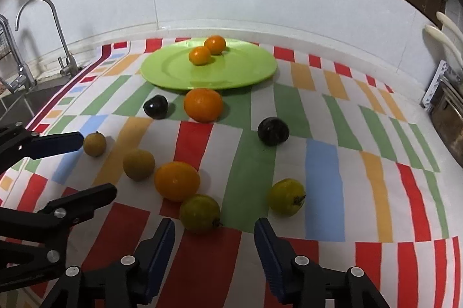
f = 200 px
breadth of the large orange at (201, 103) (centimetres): 4
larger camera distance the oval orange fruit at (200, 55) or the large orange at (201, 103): oval orange fruit
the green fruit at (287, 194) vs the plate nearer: green fruit
